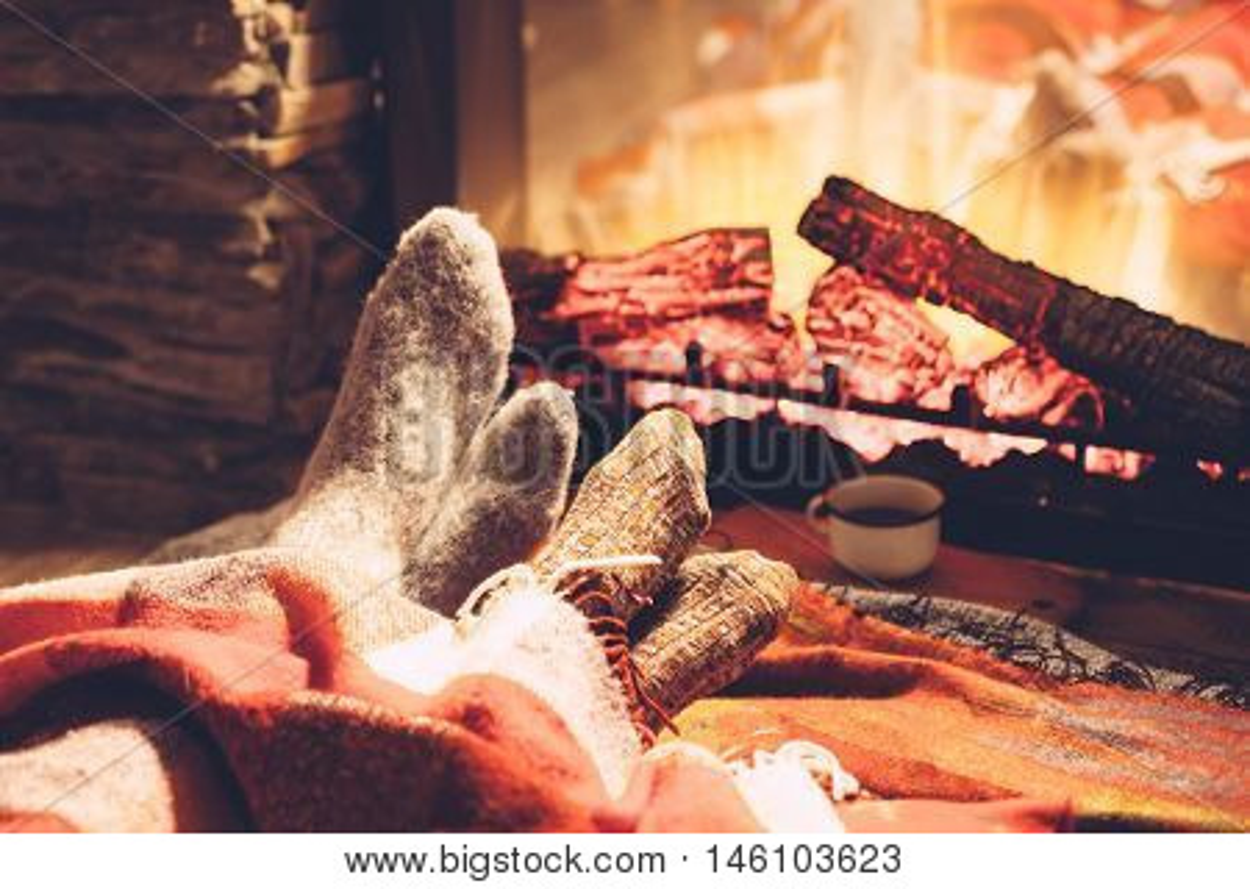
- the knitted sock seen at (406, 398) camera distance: 5.5 feet
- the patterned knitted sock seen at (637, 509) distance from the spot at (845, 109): 2.1 feet
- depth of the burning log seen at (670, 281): 6.3 feet
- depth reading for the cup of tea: 5.8 feet
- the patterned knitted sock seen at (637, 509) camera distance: 4.9 feet
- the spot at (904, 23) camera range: 6.4 feet
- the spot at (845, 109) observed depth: 6.5 feet
